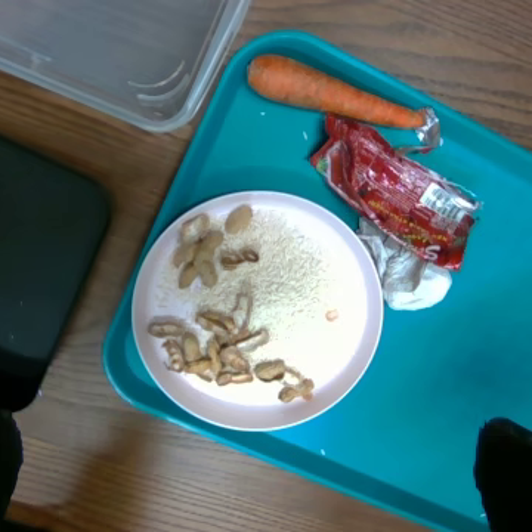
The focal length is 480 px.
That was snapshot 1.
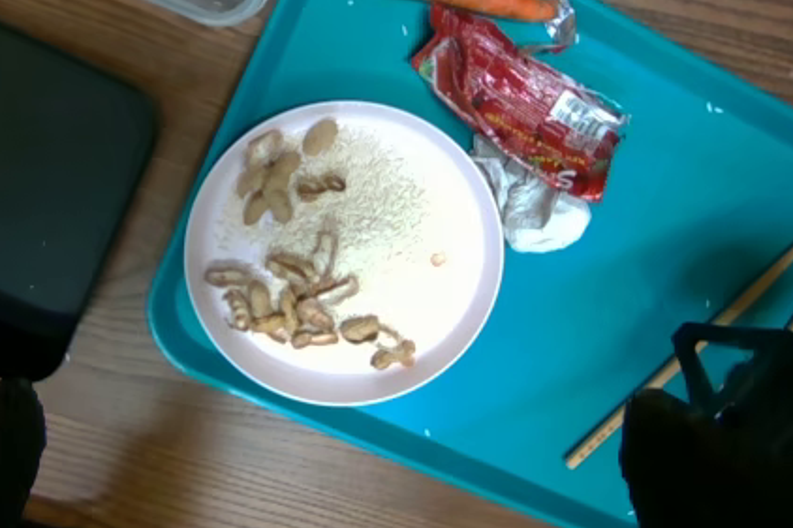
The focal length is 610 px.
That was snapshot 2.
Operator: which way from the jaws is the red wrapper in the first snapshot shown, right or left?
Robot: right
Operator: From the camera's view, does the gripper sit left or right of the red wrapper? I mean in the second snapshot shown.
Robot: left
